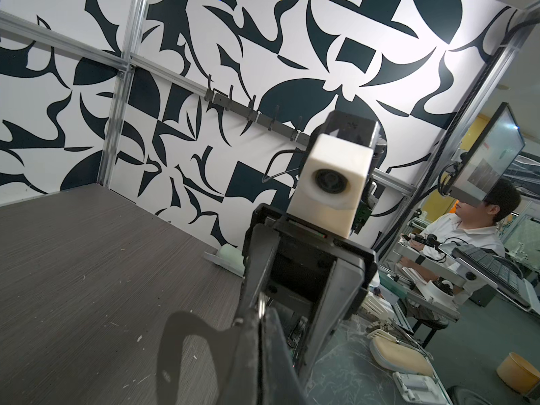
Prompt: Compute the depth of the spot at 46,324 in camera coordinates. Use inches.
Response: Approx. 15.3 inches

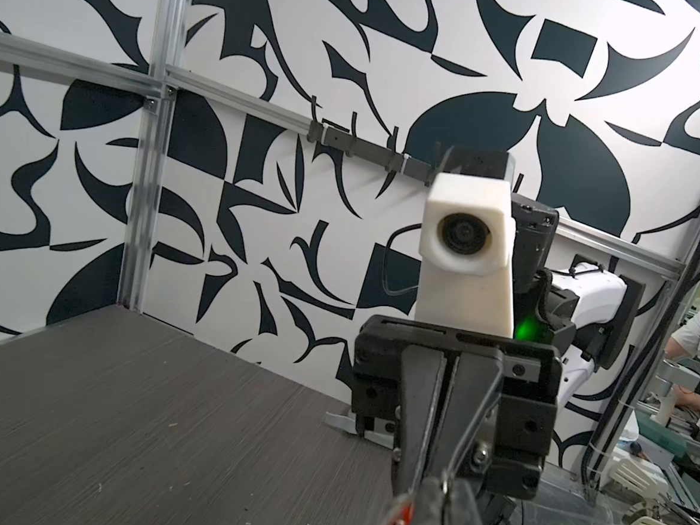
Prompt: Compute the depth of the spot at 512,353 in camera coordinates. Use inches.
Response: Approx. 7.1 inches

